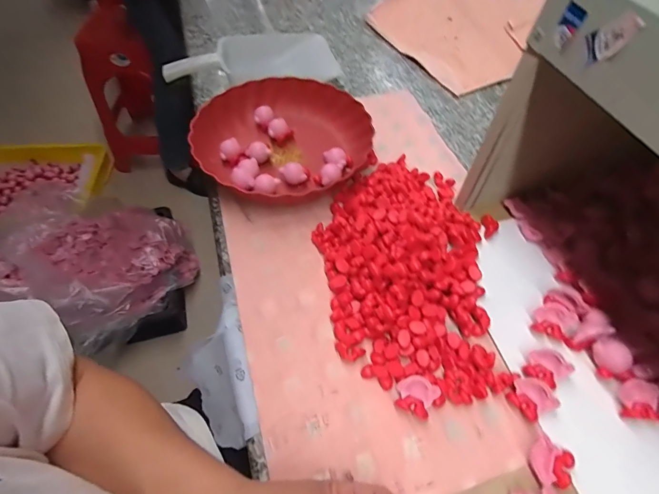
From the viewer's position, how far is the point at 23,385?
25.7 centimetres

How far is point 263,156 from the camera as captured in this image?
51.3cm

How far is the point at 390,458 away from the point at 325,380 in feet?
0.29

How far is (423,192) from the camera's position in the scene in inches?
19.06

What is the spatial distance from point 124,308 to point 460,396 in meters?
0.95

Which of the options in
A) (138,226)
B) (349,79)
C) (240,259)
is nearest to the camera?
(240,259)

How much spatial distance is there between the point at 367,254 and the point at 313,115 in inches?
10.99

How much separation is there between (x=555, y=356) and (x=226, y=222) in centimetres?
39.7

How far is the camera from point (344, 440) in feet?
1.09

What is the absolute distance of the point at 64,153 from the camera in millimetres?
1551

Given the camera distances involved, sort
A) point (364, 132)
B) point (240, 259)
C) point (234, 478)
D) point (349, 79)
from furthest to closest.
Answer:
point (349, 79), point (364, 132), point (240, 259), point (234, 478)

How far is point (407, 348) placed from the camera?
37.0 centimetres

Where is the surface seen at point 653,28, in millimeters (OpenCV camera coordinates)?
(203, -137, 231)

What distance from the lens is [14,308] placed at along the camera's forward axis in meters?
0.30

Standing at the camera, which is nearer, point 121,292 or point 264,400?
point 264,400

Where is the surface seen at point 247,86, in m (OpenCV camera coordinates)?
(-0.126, -0.246, 0.566)

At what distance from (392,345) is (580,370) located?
0.18 m

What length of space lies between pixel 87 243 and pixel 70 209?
0.31m

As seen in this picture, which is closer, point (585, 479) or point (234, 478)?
point (234, 478)

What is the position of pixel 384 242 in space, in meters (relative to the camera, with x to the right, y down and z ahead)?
(0.061, -0.005, 0.410)

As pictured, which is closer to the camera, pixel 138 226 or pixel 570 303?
pixel 570 303

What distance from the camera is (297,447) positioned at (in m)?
0.33

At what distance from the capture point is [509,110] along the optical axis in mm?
355
